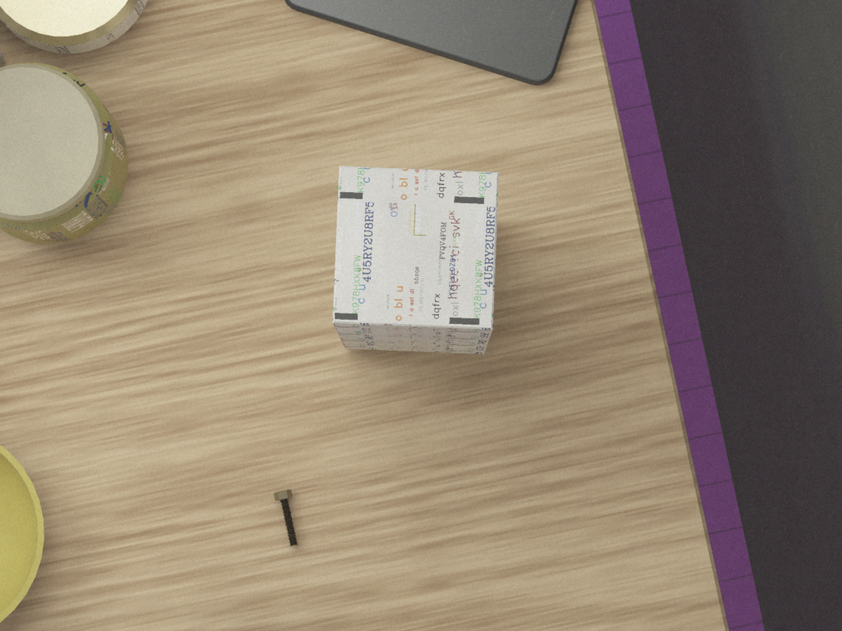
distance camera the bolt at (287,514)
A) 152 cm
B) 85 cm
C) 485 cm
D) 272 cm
A)
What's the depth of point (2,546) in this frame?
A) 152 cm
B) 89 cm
A)
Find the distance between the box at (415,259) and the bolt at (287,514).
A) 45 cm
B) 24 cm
B)
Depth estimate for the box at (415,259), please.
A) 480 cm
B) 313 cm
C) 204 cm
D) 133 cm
D)
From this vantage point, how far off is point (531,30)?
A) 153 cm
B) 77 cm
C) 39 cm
A)
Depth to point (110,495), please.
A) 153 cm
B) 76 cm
A)
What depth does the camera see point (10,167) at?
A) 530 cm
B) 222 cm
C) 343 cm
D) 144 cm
D)
